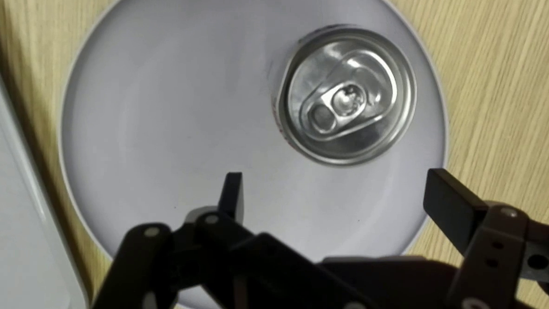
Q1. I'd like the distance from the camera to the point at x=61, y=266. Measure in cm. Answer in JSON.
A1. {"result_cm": 26}

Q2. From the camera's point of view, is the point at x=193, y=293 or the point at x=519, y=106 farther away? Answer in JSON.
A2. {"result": "point at x=193, y=293"}

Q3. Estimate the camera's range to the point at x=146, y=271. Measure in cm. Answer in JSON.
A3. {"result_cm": 9}

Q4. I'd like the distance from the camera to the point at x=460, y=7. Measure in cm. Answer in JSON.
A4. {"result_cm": 22}

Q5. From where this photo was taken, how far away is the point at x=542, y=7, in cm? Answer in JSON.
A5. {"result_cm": 22}

